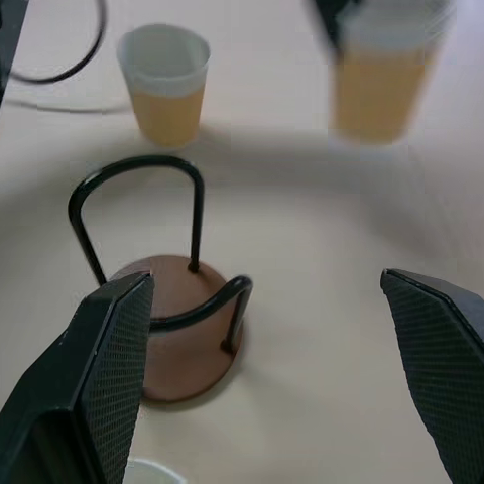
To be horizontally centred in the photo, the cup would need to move right.
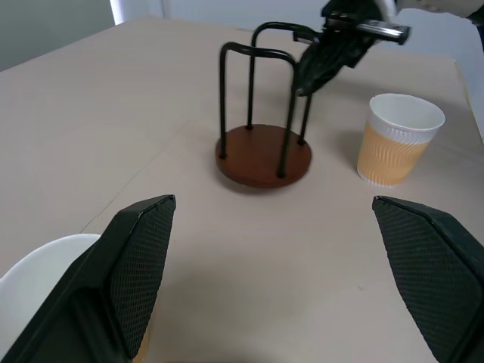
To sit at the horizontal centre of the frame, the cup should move left.
